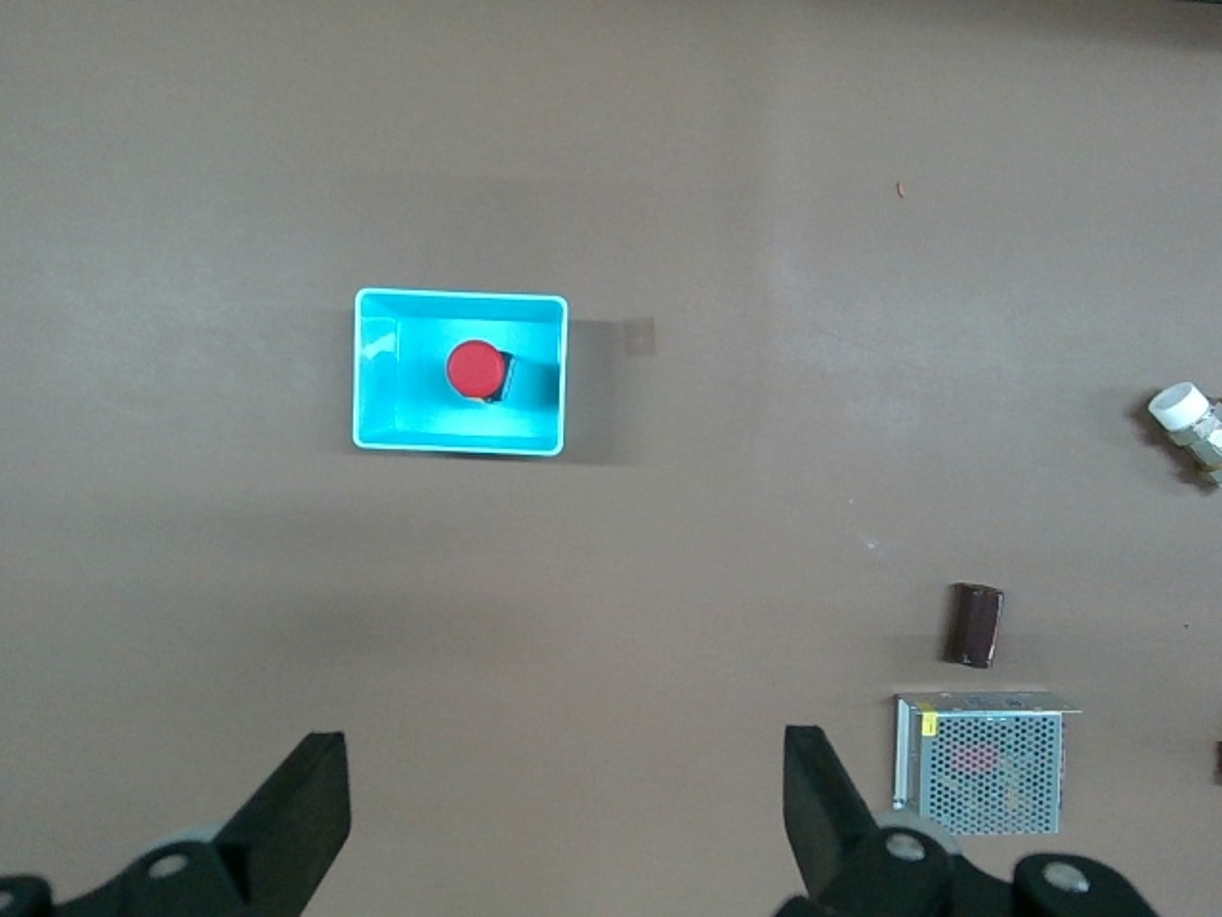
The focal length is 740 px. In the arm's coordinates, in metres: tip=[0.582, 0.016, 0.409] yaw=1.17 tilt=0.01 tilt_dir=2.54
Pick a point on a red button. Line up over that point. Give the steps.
Red button: at (476, 371)
Spot straight below the gripper: (603, 506)
Error right in the picture ≈ -0.081 m
Error up in the picture ≈ 0.101 m
Picture right, in the arm's axes = (cos(yaw), sin(yaw)) = (cos(1.17), sin(1.17)) = (0.390, 0.921)
Picture up, in the arm's axes = (-sin(yaw), cos(yaw)) = (-0.921, 0.390)
Move = error right × picture right + error up × picture up = -0.081 × (0.390, 0.921) + 0.101 × (-0.921, 0.390) = (-0.125, -0.035) m
Target = tip + move = (0.582, 0.016) + (-0.125, -0.035) = (0.457, -0.019) m
Distance to move = √((-0.125)² + (-0.035)²) = 0.130 m
Already lined up (within 0.02 m)? 0.130 ≥ 0.02, so no
